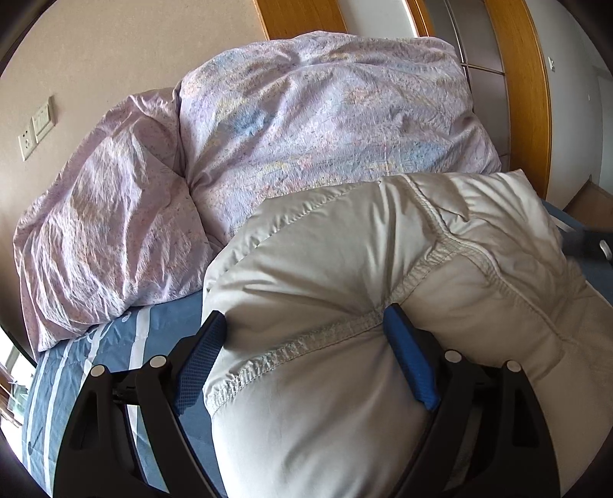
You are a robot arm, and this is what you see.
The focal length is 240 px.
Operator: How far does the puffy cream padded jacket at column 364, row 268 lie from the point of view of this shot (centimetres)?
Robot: 12.1 cm
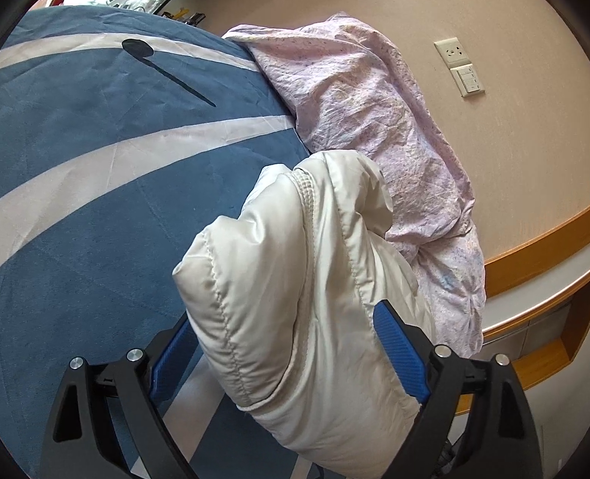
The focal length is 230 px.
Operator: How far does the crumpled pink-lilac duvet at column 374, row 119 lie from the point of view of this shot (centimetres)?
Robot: 38.6 cm
